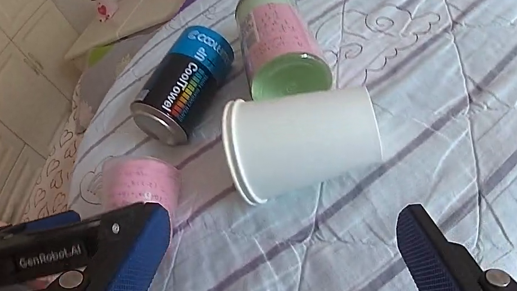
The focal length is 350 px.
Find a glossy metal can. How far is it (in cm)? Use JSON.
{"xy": [184, 86], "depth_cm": 31.0}
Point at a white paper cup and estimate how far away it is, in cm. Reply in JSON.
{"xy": [301, 140], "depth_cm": 20.6}
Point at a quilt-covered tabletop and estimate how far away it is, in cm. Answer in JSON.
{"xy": [484, 126], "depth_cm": 21.3}
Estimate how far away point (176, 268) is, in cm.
24.1
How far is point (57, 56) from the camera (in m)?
1.789
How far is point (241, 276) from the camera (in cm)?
21.8
